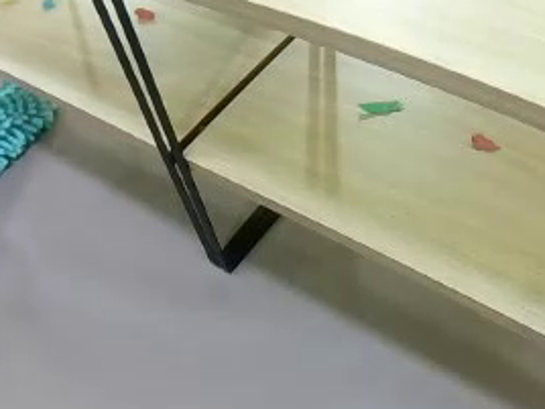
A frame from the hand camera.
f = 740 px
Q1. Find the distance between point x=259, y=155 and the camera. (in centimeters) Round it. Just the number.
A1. 51

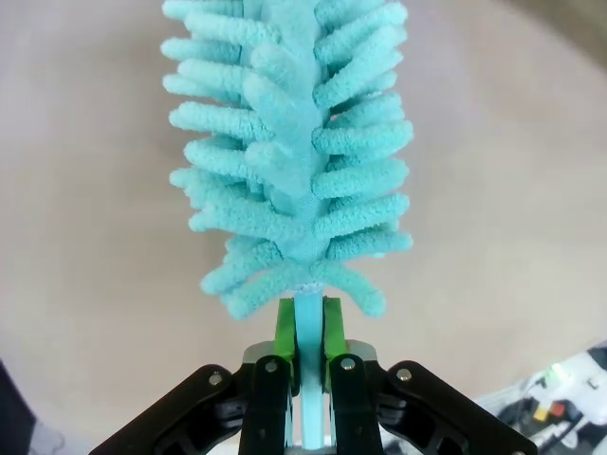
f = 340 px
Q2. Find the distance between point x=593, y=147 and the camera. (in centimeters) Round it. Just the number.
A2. 25

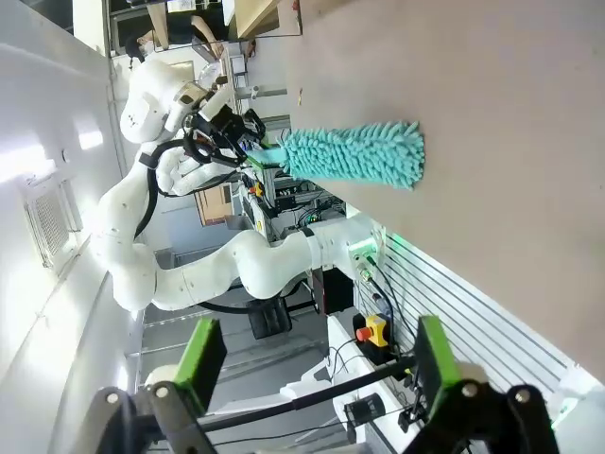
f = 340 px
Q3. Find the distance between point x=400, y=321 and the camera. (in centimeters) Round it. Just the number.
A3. 99

